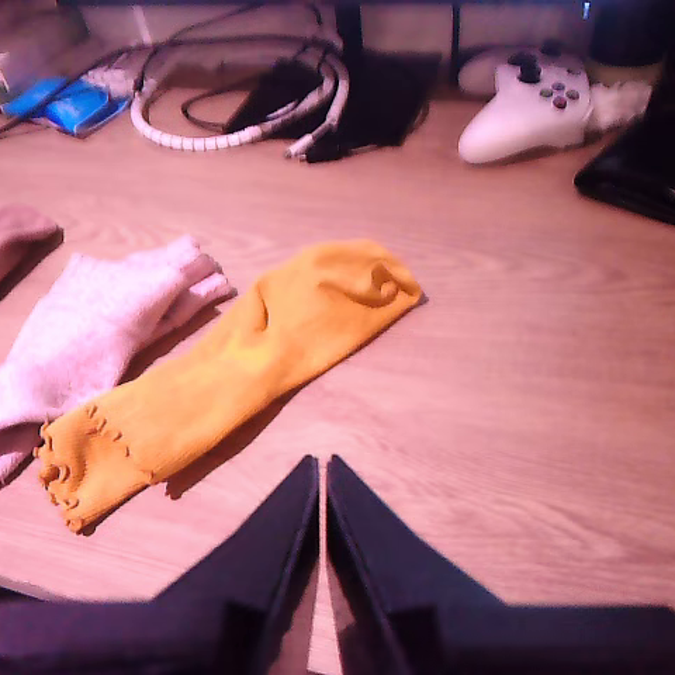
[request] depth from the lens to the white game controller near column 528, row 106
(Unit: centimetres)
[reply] Its depth is about 50.7 cm.
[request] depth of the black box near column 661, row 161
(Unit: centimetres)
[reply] Its depth is about 46.0 cm.
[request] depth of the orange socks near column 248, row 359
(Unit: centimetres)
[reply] Its depth is about 38.9 cm.
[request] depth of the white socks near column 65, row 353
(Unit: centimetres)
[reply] Its depth is about 40.2 cm.
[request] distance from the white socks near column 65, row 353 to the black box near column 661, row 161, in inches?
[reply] roughly 17.1 in
